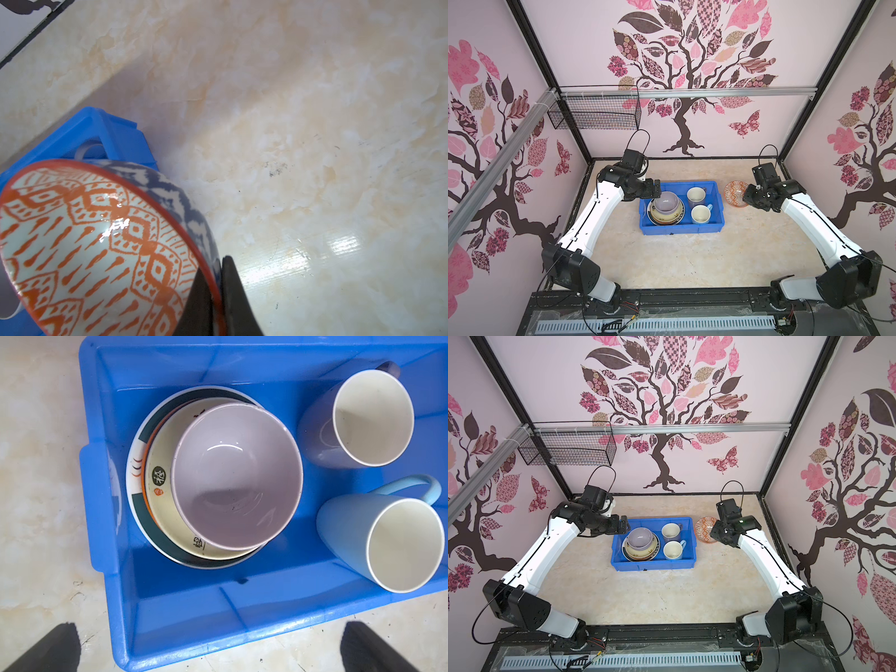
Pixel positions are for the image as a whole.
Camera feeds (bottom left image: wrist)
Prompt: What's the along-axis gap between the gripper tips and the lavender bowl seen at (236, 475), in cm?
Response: Roughly 19.5 cm ahead of the tips.

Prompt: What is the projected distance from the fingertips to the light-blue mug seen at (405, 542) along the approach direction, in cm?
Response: Around 16.8 cm to go.

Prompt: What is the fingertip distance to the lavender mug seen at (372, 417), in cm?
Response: Close to 31.4 cm.

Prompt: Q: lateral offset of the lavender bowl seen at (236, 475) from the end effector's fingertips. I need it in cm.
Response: Just about 3.3 cm right.

